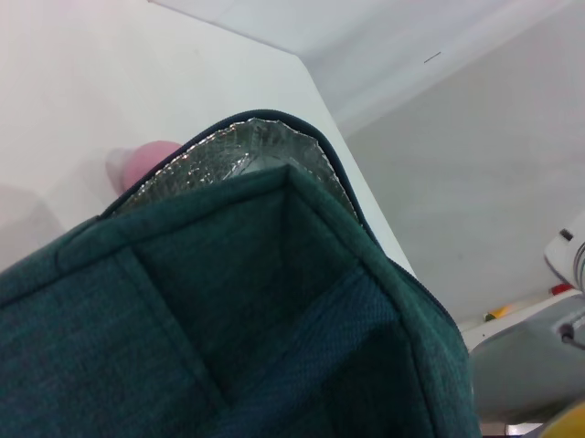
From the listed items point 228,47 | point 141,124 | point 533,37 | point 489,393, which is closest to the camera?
point 141,124

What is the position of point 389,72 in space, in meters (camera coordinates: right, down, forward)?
(0.217, -0.314, 1.176)

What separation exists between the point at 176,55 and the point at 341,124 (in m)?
0.926

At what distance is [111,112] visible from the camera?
42.9 cm

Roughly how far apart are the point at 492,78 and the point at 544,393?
952 millimetres

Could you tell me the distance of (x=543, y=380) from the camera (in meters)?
0.802

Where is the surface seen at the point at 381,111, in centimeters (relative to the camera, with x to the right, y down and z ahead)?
(25.9, -30.1, 152.4)

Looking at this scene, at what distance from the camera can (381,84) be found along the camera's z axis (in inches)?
48.67

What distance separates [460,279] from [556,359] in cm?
86.7

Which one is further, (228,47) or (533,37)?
(533,37)

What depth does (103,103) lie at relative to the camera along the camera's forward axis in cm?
42.5

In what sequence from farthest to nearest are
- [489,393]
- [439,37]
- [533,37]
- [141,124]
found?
[533,37] > [439,37] > [489,393] > [141,124]

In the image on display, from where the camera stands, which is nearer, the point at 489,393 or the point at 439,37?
the point at 489,393

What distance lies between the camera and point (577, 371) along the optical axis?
785mm

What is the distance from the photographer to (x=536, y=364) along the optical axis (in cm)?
83.1

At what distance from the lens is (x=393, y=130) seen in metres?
1.599

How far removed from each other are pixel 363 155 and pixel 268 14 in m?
1.008

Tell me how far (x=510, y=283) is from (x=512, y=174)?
0.324 meters

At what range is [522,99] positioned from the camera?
1.484 meters

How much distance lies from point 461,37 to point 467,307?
846mm

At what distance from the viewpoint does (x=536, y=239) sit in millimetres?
1574

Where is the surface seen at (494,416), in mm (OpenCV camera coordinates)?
(309, 292, 839)

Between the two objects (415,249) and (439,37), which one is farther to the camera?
(415,249)
